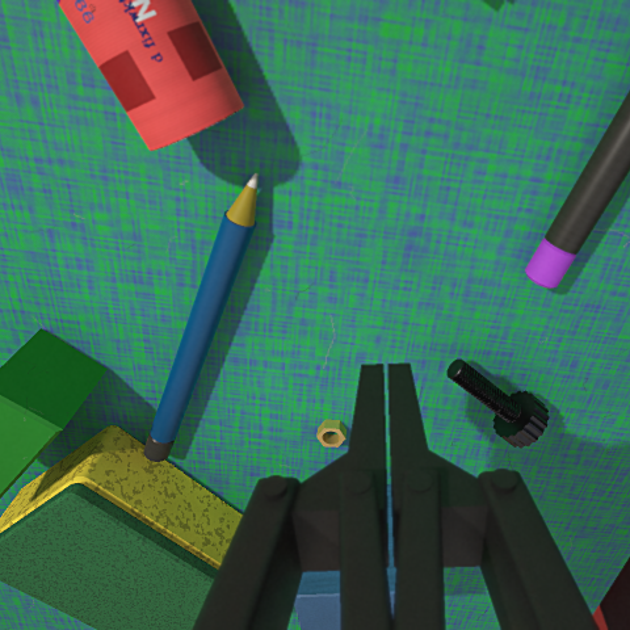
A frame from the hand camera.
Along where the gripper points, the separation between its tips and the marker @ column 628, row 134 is 3.6 centimeters.
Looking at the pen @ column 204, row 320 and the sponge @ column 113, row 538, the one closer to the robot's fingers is the pen.
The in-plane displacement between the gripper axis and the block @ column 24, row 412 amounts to 10.8 centimeters to the left and 2.0 centimeters down.
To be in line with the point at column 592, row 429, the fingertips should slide 8.2 centimeters to the right.
